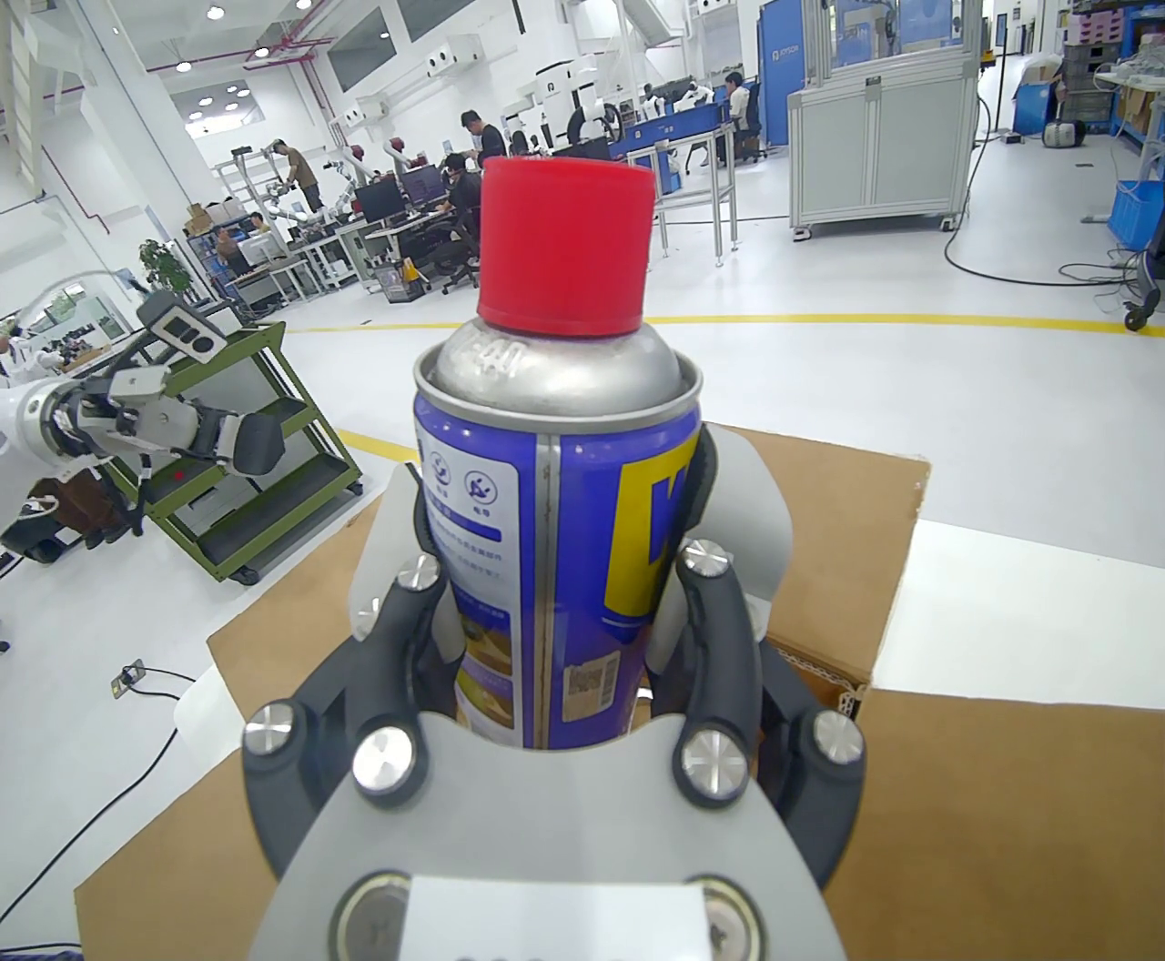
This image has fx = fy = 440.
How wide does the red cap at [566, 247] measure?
0.031 meters or so.
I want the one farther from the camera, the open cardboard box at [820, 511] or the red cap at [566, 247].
I'd go with the open cardboard box.
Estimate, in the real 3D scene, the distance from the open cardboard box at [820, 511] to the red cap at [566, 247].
roughly 0.234 meters
